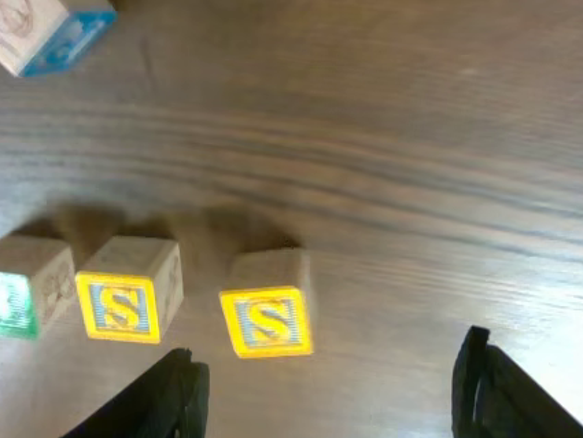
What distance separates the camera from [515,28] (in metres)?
0.146

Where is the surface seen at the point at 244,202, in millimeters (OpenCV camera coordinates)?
(-19, -7, 183)

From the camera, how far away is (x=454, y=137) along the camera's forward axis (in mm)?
163

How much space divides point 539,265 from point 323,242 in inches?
3.58

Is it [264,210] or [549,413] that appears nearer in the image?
[549,413]

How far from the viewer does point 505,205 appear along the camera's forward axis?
172mm

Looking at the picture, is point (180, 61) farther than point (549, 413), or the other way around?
point (180, 61)

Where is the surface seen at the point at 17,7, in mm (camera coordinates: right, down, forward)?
(-79, -61, 130)

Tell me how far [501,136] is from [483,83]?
2.1 centimetres

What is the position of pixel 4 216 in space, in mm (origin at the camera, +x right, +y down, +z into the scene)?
(-125, -1, 197)

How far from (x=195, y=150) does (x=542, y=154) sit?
13.2 cm

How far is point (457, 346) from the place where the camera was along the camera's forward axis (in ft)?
0.668

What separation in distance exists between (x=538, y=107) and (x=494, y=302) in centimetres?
8.5

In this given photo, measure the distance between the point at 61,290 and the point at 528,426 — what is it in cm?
19.0

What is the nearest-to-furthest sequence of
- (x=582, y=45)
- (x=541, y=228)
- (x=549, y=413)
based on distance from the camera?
(x=549, y=413) < (x=582, y=45) < (x=541, y=228)

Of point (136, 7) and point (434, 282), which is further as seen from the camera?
point (434, 282)

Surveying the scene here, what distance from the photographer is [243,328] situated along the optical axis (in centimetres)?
17.2

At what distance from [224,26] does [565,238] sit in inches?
6.11

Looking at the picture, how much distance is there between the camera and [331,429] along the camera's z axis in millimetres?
234

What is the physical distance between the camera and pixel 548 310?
0.191 m

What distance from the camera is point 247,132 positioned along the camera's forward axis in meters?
0.170

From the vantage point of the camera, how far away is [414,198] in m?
0.175

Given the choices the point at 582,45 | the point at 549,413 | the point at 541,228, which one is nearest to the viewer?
the point at 549,413
